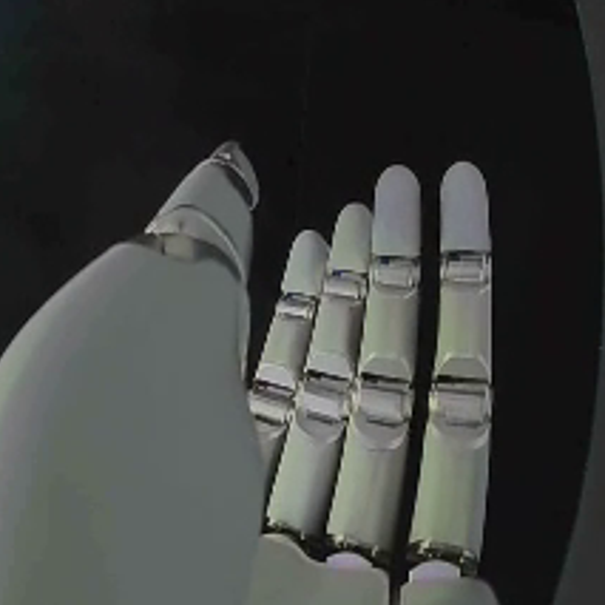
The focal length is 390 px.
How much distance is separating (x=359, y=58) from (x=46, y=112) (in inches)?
28.53

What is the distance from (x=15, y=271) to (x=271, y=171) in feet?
2.05

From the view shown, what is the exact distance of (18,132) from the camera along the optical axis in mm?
766

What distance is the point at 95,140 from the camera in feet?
2.36

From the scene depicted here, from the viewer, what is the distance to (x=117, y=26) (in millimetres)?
736

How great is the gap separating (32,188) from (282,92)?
23.90 inches

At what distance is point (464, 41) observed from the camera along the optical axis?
0.61 meters

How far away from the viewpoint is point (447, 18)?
0.62 m

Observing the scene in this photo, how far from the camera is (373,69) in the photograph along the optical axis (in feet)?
2.09

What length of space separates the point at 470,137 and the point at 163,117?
558 millimetres

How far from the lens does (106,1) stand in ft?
2.46

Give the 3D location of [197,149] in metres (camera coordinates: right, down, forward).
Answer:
(-0.186, -0.229, 0.674)

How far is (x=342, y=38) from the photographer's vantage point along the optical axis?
64.9 centimetres

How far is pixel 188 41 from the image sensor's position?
700mm

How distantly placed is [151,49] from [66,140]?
0.26m

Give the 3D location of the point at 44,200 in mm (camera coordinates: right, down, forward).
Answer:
(-575, -194, 730)

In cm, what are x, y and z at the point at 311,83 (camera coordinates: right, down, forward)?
(2.7, -30.6, 65.2)

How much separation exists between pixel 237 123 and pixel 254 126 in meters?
0.03
